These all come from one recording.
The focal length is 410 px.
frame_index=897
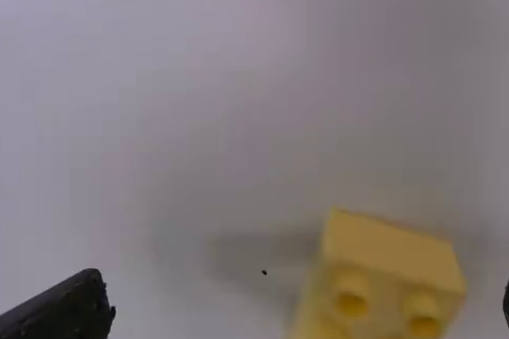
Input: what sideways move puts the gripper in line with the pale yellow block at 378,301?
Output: The lateral shift required before the jaws line up with the pale yellow block at 378,301 is 0.6 inches to the right.
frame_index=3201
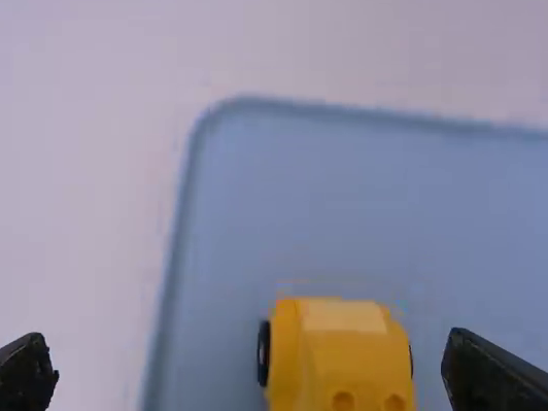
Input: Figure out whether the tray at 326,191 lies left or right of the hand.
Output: From the hand's current position, the tray at 326,191 is to the right.
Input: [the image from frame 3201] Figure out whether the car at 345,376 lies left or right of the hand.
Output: To bring the tool in line with the car at 345,376, nudge it right.
